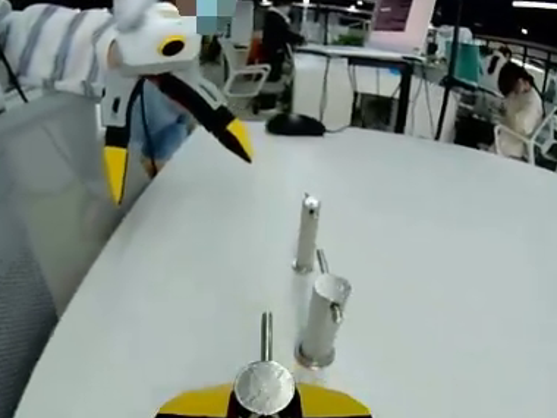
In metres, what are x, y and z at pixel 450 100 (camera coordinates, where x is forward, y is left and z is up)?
(1.817, -1.182, 0.778)

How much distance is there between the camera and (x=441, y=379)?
0.542ft

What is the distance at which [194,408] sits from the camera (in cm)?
7.9

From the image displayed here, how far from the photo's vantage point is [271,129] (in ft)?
1.843

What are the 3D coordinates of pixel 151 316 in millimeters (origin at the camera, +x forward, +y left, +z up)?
(202, 92, -76)

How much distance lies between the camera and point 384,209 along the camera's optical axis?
13.83 inches

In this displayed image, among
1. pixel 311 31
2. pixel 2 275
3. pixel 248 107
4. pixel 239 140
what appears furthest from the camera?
pixel 311 31

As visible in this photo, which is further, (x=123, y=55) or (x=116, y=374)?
(x=123, y=55)

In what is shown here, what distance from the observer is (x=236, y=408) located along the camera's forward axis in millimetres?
84

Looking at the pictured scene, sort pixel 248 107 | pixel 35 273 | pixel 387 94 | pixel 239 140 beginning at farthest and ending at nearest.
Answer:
pixel 248 107
pixel 387 94
pixel 239 140
pixel 35 273

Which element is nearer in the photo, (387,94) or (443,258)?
(443,258)

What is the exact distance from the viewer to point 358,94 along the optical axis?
1917 mm

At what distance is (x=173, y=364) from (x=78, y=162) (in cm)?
25.1

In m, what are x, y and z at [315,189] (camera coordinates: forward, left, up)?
(0.382, -0.046, 0.024)

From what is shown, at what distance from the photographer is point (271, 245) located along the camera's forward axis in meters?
0.280

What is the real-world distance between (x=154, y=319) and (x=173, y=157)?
31.3cm

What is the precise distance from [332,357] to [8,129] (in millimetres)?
349

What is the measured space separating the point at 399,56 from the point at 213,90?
1.745 feet

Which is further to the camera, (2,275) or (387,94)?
(387,94)

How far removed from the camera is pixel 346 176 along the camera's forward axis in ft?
1.379

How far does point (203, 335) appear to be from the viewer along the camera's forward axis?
0.192m

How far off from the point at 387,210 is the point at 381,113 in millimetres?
2233
